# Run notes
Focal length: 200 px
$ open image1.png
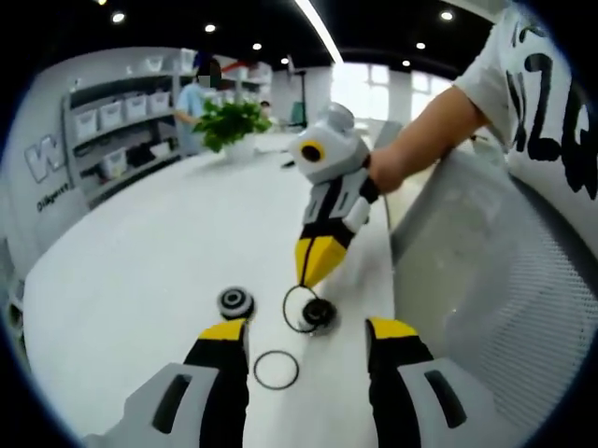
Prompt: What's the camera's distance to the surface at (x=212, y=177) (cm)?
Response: 67.4 centimeters

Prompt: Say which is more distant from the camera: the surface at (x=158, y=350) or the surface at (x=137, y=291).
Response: the surface at (x=137, y=291)

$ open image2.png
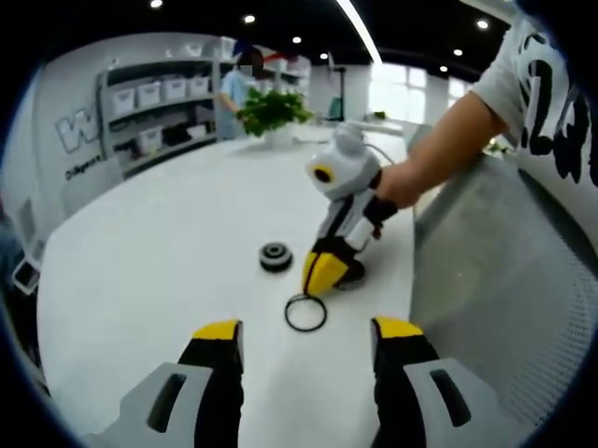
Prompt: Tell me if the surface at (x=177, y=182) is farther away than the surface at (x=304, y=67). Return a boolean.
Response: false

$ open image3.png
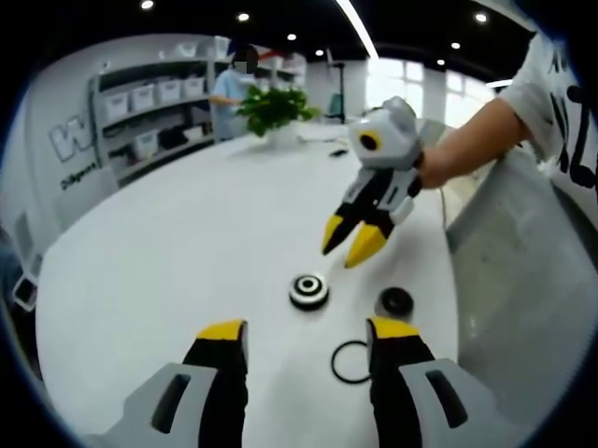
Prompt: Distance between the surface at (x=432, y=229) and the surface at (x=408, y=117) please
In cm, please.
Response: 22.3 centimeters

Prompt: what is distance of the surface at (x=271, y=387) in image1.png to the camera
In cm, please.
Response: 13.7 centimeters

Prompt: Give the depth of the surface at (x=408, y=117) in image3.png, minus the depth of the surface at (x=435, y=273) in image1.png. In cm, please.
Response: -6.0 centimeters

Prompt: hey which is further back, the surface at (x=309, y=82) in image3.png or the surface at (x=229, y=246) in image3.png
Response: the surface at (x=309, y=82) in image3.png

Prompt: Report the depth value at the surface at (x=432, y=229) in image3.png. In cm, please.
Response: 30.7 centimeters

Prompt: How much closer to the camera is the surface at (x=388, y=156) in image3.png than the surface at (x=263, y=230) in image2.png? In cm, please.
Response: 13.2 centimeters

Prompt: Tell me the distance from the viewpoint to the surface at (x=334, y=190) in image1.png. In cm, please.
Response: 22.5 centimeters

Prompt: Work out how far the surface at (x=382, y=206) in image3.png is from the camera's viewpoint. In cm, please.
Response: 19.7 centimeters

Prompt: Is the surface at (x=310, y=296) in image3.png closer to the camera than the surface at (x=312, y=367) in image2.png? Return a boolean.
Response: false

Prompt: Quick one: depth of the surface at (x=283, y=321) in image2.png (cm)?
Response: 19.0 centimeters

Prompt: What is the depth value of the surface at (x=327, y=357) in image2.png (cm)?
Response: 15.6 centimeters

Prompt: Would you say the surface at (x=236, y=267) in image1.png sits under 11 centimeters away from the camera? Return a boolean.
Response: false

